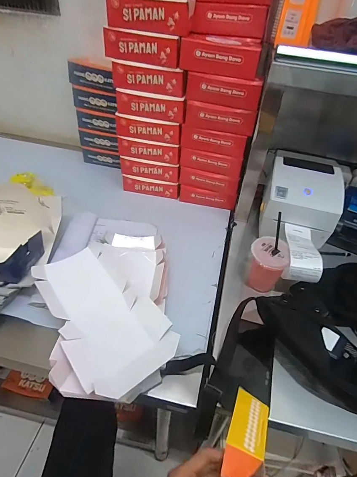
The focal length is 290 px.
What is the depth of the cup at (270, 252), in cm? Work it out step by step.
Edges: (278, 212), (268, 292)
Real size ~ 17.6 cm
Size in pixels = sqrt((278 - 268)**2 + (292 - 212)**2) = 81 px
Distance = focal length * real size / size in pixels = 290 * 17.6 / 81 = 63.0 cm
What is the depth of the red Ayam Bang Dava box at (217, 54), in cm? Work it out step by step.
Edges: (179, 49), (264, 60)
Real size ~ 20.1 cm
Size in pixels = sqrt((264 - 179)**2 + (60 - 49)**2) = 86 px
Distance = focal length * real size / size in pixels = 290 * 20.1 / 86 = 67.8 cm
